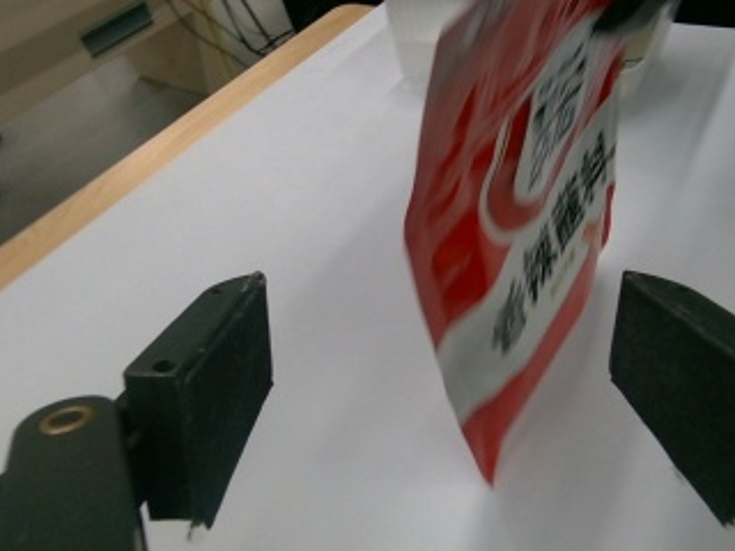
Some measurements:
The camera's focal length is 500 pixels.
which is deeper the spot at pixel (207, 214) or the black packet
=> I'd need a view that shows the black packet, and this one doesn't.
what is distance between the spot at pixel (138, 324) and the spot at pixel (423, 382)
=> 0.199 meters
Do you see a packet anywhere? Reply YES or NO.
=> YES
